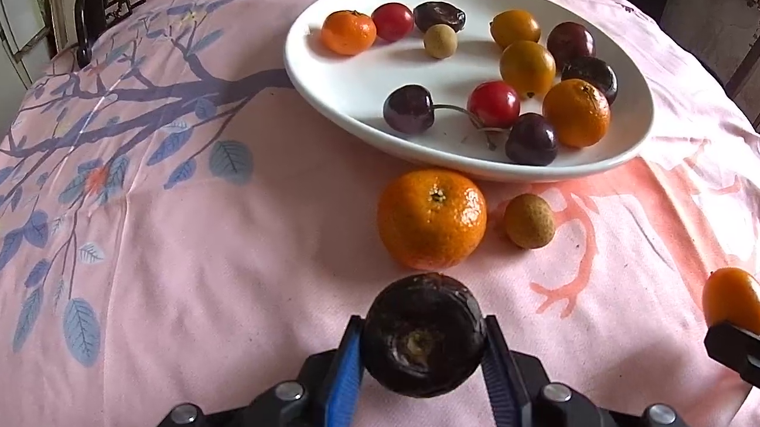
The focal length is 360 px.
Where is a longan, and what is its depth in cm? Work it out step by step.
Position in the image: (530, 219)
Edge pixels: (507, 201), (549, 243)
Size in the image = sqrt((549 - 507)^2 + (243 - 201)^2) = 59 px
Physical size ≈ 2.7 cm
Depth = focal length * physical size / size in the image = 360 * 2.7 / 59 = 16.5 cm
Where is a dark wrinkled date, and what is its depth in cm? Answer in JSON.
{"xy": [423, 335], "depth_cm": 10.8}
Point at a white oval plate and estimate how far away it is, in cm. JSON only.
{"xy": [334, 89], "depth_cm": 20.2}
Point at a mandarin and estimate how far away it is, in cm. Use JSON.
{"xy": [432, 218], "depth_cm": 13.6}
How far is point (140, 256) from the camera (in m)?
0.145
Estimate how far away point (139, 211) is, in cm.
15.8
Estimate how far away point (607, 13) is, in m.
0.356
